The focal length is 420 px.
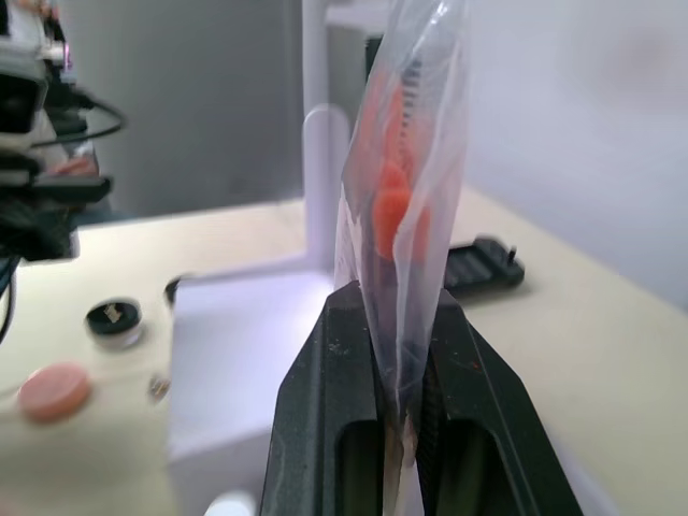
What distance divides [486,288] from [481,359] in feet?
1.602

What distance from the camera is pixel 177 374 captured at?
25.4 centimetres

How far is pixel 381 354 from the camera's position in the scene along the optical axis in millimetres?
64

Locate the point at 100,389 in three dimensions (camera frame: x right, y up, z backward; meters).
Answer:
(-0.229, -0.128, -0.394)

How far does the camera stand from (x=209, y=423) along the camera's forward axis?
0.729ft

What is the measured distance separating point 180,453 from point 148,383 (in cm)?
22.2

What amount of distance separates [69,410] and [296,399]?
0.408m

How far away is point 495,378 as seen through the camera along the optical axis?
0.199 ft

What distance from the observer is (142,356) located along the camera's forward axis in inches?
17.02

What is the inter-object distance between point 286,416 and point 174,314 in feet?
0.897

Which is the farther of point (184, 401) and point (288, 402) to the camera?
point (184, 401)

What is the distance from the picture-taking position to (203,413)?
8.98 inches

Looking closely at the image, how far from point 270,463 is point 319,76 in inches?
10.71

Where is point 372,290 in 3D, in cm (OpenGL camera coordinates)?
(0.5, -0.6, -6.6)

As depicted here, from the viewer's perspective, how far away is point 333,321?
0.067m

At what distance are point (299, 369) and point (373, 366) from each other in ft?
0.036

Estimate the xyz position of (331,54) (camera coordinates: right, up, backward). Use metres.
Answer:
(-0.008, 0.131, -0.276)

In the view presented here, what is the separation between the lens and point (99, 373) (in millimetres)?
411

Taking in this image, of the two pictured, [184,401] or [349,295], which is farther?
[184,401]

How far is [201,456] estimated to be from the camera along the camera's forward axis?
0.689ft
